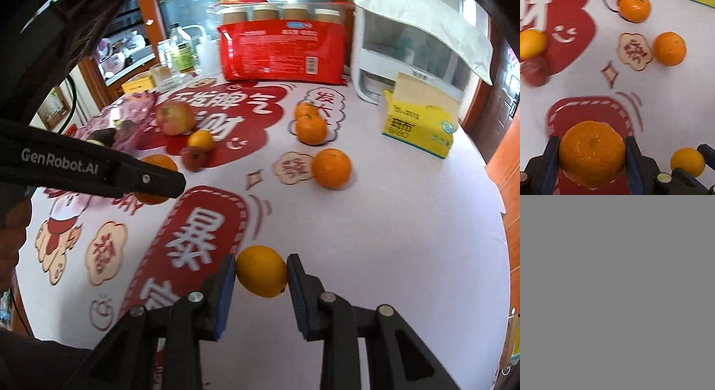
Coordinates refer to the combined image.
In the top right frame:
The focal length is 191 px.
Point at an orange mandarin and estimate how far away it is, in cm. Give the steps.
Position in the image: (592, 153)
Edge pixels: (559, 154), (625, 154)
Apparent span = 625 - 559 = 66 px
Real span ~ 3.7 cm
Distance from the camera = focal length * real span / apparent span = 191 * 3.7 / 66 = 10.7 cm
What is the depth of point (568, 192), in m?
0.176
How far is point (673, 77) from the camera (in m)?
0.241
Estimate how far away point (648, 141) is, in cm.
20.8
